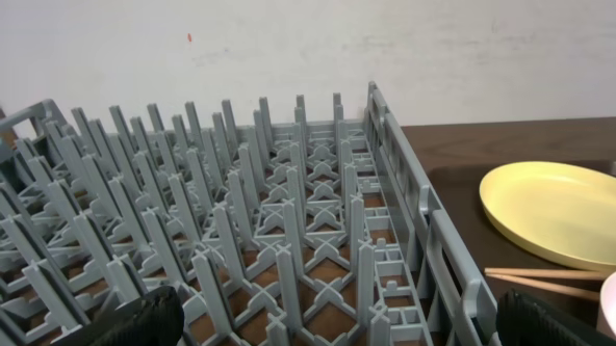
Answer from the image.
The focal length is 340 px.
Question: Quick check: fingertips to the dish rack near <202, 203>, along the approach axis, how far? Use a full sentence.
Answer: The approach-axis offset between the TCP and the dish rack near <202, 203> is 26.9 centimetres.

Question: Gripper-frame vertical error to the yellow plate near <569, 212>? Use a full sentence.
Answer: For the arm to point straight at the yellow plate near <569, 212>, its up/down shift in the gripper's frame is 11.8 centimetres down.

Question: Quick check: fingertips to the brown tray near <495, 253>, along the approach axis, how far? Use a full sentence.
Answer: The approach-axis offset between the TCP and the brown tray near <495, 253> is 19.7 centimetres.

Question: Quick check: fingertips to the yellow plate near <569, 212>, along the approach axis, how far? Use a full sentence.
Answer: The approach-axis offset between the TCP and the yellow plate near <569, 212> is 25.6 centimetres.

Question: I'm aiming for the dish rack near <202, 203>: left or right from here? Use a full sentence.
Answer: Horizontally, the dish rack near <202, 203> is offset from the gripper to the left.

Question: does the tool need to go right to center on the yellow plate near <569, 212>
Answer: yes

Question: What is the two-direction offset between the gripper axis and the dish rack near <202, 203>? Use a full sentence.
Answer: To center the dish rack near <202, 203> on the tool axis, the gripper moves 15.3 centimetres left and 11.4 centimetres down.

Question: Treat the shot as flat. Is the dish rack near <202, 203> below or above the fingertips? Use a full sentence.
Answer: In the shot, the dish rack near <202, 203> is above the fingertips.

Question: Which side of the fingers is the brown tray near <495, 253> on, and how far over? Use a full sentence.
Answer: To line the gripper up with the brown tray near <495, 253>, it needs to move 15.7 centimetres right.

